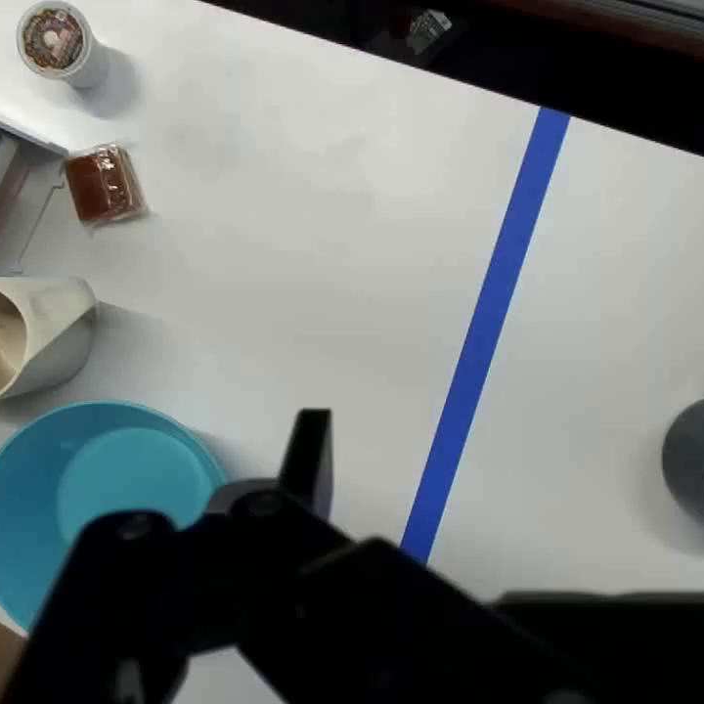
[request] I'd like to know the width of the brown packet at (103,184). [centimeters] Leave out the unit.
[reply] 5.2
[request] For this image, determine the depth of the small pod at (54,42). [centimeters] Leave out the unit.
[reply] 50.6
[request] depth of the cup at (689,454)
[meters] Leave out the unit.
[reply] 0.486
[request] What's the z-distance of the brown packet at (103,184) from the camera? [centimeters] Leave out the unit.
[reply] 53.7
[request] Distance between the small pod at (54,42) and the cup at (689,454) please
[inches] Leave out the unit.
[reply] 20.7
